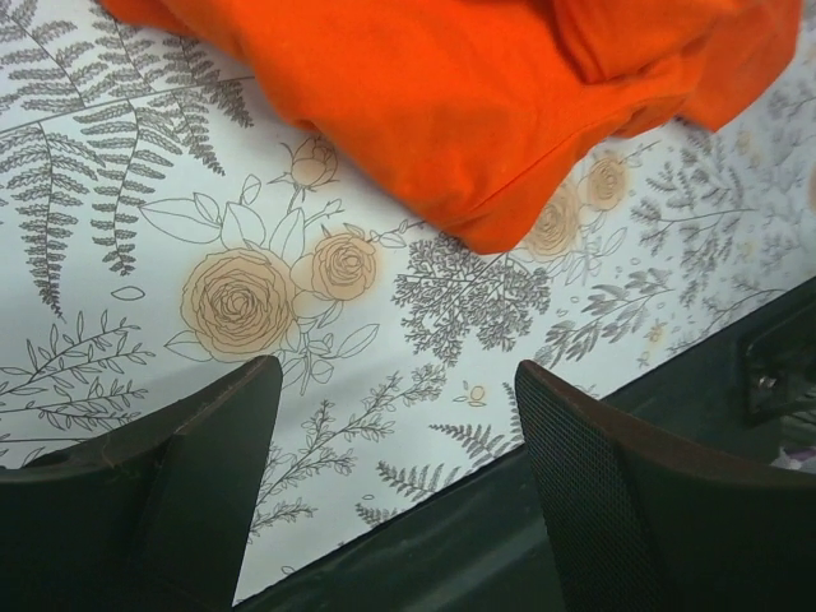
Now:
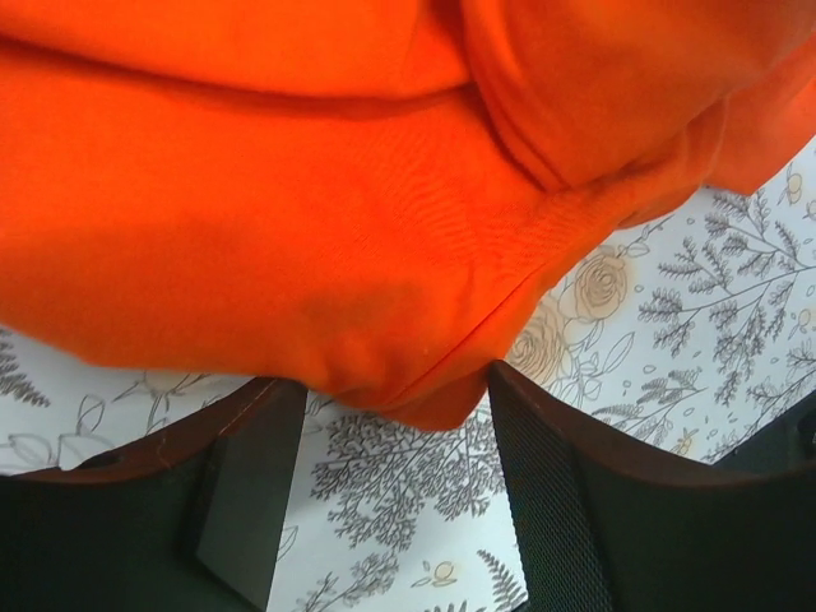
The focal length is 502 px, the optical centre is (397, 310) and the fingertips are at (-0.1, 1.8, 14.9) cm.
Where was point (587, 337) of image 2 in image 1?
[594, 222]
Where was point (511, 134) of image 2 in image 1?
[568, 24]
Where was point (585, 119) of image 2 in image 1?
[623, 21]
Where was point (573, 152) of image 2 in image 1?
[610, 47]
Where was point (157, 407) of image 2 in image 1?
[295, 198]
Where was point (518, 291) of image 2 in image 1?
[567, 141]
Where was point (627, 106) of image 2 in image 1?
[651, 16]
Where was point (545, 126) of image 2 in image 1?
[594, 23]
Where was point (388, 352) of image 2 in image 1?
[478, 167]
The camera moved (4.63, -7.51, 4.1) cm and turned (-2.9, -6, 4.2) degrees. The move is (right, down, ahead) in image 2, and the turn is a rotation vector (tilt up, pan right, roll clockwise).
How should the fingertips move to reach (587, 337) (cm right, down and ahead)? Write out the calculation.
Same point in image 1: (594, 222)
Lens distortion: small
Without the rotation = (594, 222) rotated by (2.9, 6, -4.2) degrees = (652, 173)
Shift in y = 173 - 337 = -164 px
Pixels from centre = 173 - 310 = -137 px
Depth = (focal length * move down - pixels from centre * move ahead) / shift = (502 * (-7.51) - (-137) * 4.1) / (-164) = (-3770.02 - (-561.7)) / (-164) = -3208.32 / (-164) = 19.6 cm
Right of the camera = (x - centre x) * depth / focal length = (587 - 397) * 19.6 / 502 = 7.4 cm
Down from the camera = (y - centre y) * depth / focal length = (337 - 310) * 19.6 / 502 = 1.1 cm
From the fingertips = (right, down, depth) - fingertips = (7.4, 1.1, 19.6) - (-0.1, 1.8, 14.9) = (7.5, -0.7, 4.7) cm
Between the fingers? no
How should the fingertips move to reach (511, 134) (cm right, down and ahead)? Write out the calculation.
Same point in image 1: (568, 24)
Lens distortion: small
Without the rotation = (568, 24) rotated by (2.9, 6, -4.2) degrees = (611, -38)
Shift in y = -38 - 134 = -172 px
Pixels from centre = -38 - 310 = -348 px
Depth = (focal length * move down - pixels from centre * move ahead) / shift = (502 * (-7.51) - (-348) * 4.1) / (-172) = (-3770.02 - (-1426.8)) / (-172) = -2343.22 / (-172) = 13.6 cm
Right of the camera = (x - centre x) * depth / focal length = (511 - 397) * 13.6 / 502 = 3.1 cm
Down from the camera = (y - centre y) * depth / focal length = (134 - 310) * 13.6 / 502 = -4.8 cm
From the fingertips = (right, down, depth) - fingertips = (3.1, -4.8, 13.6) - (-0.1, 1.8, 14.9) = (3.2, -6.6, -1.3) cm
Between the fingers? no
